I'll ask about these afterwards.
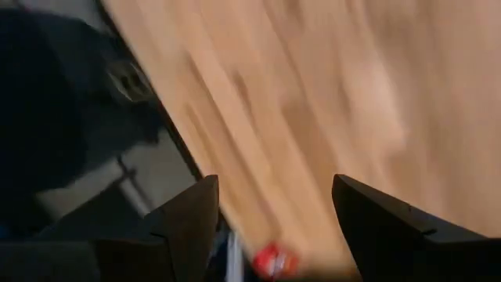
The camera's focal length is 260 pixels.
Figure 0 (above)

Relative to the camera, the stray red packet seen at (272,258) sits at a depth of 456 mm.
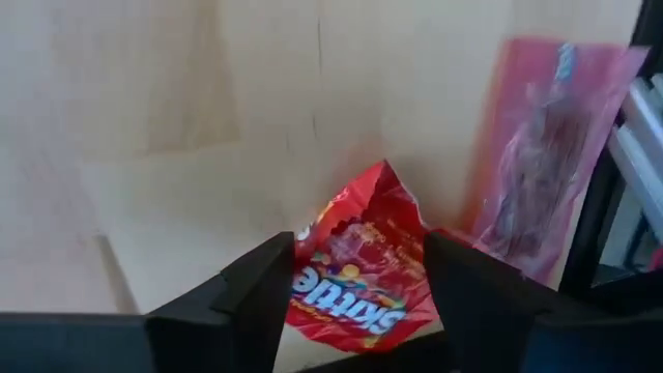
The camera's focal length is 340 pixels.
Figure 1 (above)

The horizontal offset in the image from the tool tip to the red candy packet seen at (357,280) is 2 mm to the left.
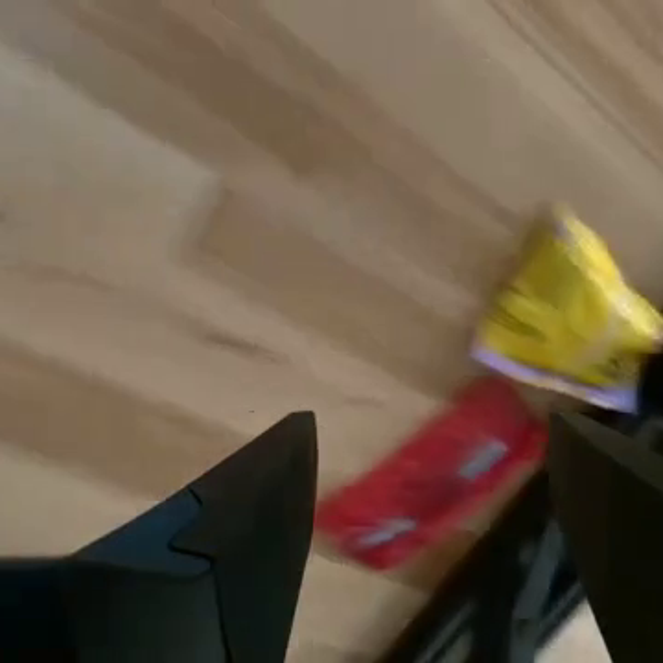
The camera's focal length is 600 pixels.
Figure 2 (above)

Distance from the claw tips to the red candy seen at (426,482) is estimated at 193 mm.
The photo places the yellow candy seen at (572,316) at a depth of 249 mm.
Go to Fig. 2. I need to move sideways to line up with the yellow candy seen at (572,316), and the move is 67 mm to the right.
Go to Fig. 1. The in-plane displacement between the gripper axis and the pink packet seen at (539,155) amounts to 69 mm to the right and 23 mm up.
